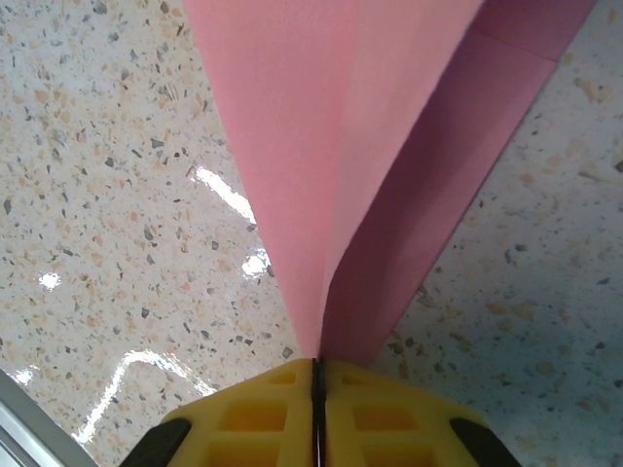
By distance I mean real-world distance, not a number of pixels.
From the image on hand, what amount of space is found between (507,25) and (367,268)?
0.175ft

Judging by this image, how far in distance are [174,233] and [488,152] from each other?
0.264 ft

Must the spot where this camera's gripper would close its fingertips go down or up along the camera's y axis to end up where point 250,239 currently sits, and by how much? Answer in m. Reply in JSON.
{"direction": "up", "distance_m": 0.034}

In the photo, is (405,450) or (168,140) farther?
(168,140)

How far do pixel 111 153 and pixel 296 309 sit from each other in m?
0.07

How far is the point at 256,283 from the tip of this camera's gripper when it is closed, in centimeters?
2.8

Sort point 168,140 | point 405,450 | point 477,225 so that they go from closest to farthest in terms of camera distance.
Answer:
1. point 405,450
2. point 477,225
3. point 168,140

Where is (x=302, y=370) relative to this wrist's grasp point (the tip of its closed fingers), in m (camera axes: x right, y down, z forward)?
(-0.004, -0.006, -0.011)

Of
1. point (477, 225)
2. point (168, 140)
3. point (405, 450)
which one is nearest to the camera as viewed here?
point (405, 450)

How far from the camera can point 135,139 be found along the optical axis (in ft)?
0.34

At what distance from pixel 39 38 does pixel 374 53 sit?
0.10 m

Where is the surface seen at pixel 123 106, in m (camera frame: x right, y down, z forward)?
(-0.052, -0.036, 0.103)

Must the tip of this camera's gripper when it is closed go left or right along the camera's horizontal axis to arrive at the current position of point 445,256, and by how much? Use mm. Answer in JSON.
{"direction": "right", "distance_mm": 27}

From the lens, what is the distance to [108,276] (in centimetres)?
11.7

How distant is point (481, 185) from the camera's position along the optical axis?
0.08 m

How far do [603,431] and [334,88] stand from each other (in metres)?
0.09

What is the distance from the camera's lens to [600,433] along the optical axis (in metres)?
0.08

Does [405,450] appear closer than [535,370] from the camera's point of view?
Yes

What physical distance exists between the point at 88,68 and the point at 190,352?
0.09 m

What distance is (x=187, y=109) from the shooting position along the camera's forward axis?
0.10m

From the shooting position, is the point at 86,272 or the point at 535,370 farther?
the point at 86,272

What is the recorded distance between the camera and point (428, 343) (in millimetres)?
88

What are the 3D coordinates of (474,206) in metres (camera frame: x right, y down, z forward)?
(0.033, -0.006, 0.079)

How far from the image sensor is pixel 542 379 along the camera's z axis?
8.1cm

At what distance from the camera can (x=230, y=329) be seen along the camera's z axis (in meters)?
0.10

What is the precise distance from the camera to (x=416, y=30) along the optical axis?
0.237ft

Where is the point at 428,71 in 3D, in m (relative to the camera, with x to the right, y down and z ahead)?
(0.022, -0.032, 0.072)
